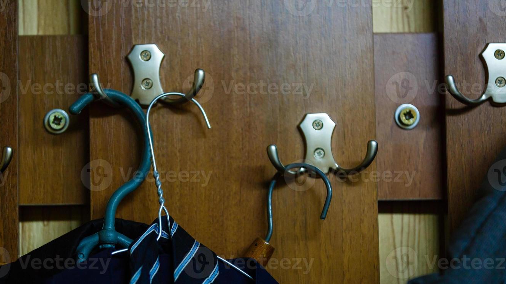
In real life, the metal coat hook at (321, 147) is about 0.083 metres long.
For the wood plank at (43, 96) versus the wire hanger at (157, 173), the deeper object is the wood plank.
